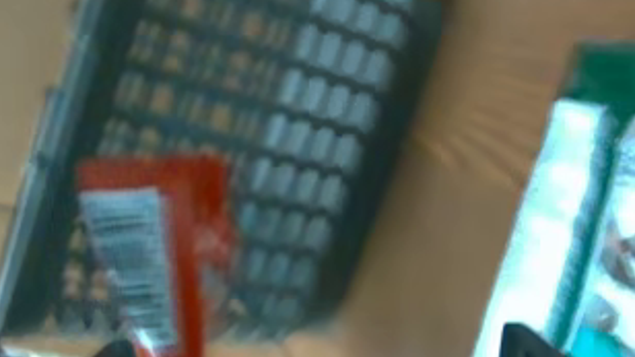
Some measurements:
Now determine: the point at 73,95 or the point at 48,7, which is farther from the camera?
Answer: It's the point at 48,7.
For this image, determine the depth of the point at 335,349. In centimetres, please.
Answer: Approximately 59.3 cm.
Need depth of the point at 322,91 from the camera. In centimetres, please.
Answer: 52.0 cm.
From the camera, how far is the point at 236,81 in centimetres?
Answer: Maybe 48.7 cm.
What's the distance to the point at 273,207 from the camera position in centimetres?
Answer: The depth is 53.3 cm.
